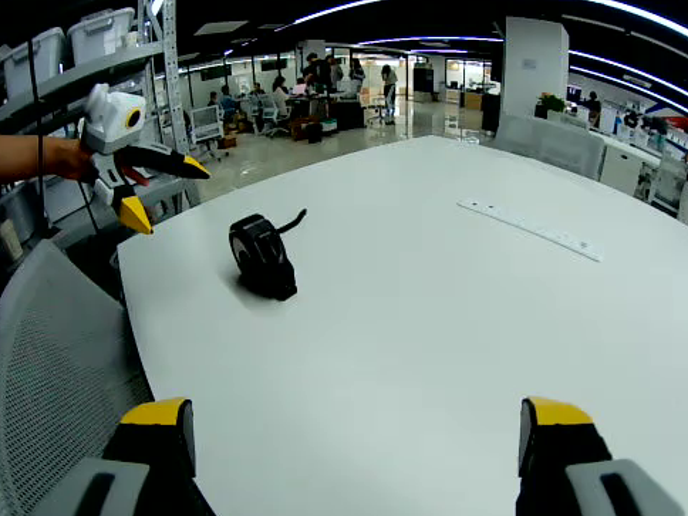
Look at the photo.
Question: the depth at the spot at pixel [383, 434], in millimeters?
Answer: Depth: 206 mm.

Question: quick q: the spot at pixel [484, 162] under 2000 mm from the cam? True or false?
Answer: true

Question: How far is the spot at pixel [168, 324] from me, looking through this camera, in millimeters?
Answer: 320 mm.

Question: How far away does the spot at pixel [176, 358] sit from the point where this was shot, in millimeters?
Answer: Its depth is about 277 mm.

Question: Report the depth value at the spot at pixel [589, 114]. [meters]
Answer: It's about 3.459 m away.

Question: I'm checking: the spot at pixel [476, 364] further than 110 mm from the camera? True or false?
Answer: true

